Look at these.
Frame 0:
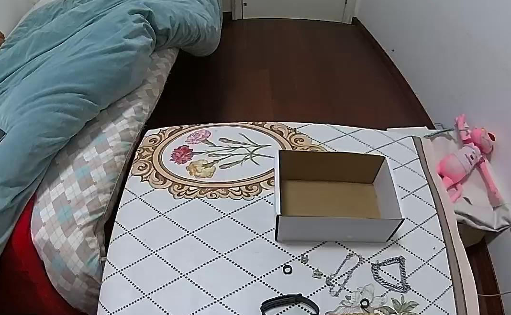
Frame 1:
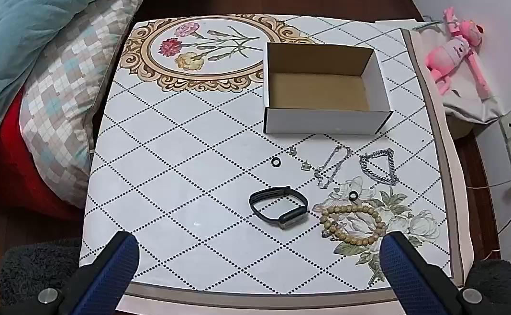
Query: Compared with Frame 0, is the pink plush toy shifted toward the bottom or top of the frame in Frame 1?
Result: top
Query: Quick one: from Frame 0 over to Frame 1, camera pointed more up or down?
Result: down
